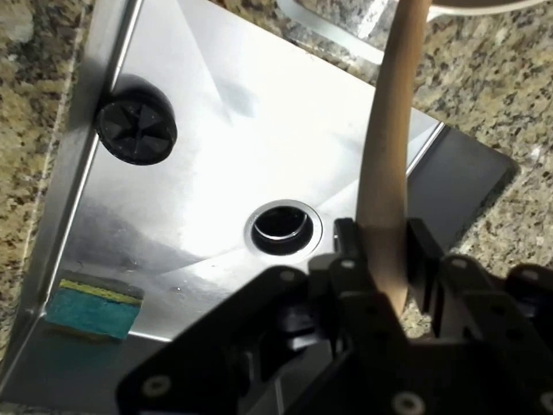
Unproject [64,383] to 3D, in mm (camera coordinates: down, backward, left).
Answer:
(234, -583, 280)

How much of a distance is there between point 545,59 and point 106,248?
554mm

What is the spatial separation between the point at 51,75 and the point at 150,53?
166 millimetres

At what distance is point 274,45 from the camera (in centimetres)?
46.4

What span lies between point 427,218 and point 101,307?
469 mm

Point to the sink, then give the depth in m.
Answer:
[211,144], 0.526 m

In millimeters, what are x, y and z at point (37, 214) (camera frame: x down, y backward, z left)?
(6, -378, 204)

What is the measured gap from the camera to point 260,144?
533mm

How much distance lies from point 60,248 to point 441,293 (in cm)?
56.4

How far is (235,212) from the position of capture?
589 mm

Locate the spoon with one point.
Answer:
(389, 132)

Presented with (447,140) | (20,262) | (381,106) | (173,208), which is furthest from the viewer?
(173,208)

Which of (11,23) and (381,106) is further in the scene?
(11,23)

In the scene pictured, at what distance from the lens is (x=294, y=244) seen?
0.637 metres

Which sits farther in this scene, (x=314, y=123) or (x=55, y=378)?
(x=55, y=378)

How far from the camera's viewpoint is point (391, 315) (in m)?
0.094

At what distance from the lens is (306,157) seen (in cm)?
55.0

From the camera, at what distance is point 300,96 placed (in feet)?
1.644

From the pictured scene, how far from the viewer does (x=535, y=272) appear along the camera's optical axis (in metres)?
0.115
